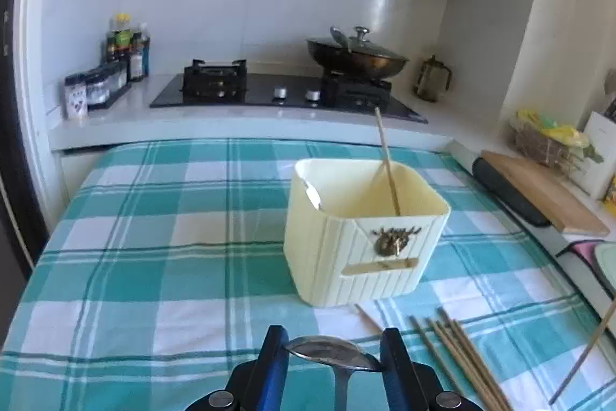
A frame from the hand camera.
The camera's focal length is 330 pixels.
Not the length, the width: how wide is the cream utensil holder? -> 17.7 centimeters
